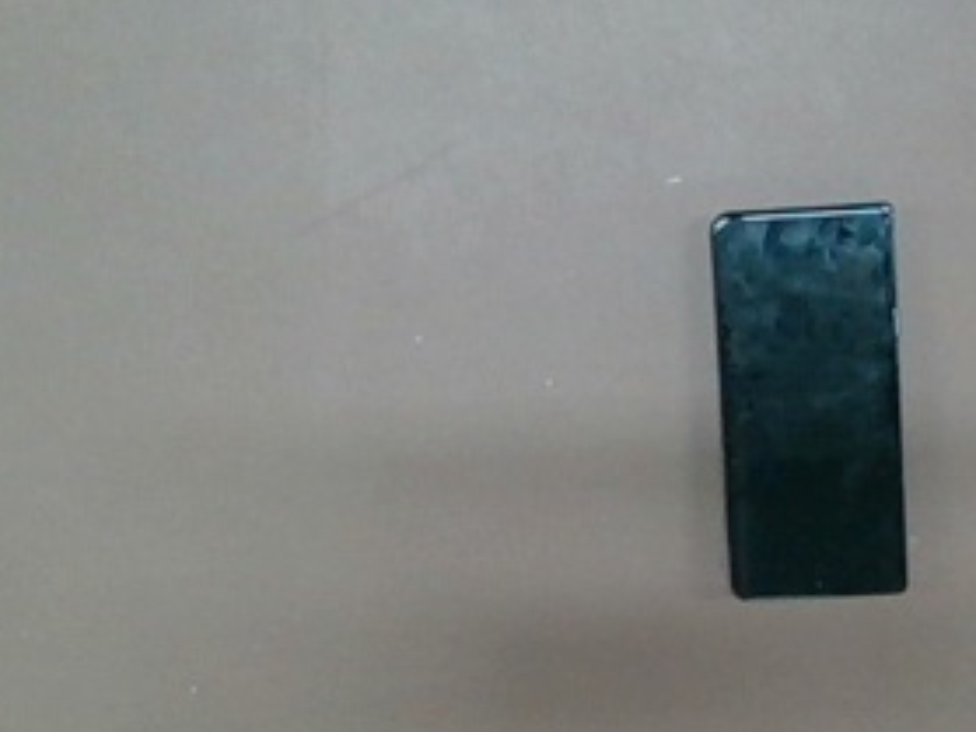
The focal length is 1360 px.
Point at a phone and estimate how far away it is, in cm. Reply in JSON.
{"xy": [802, 278], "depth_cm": 53.2}
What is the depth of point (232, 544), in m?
0.558
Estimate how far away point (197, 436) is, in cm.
55.2
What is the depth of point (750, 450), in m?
0.541
